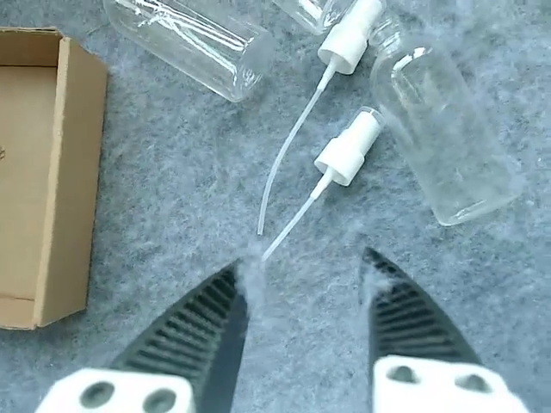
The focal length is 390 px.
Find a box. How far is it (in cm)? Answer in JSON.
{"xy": [52, 173], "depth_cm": 21.0}
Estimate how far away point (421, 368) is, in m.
0.08
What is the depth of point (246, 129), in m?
0.23
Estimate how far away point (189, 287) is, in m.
0.23
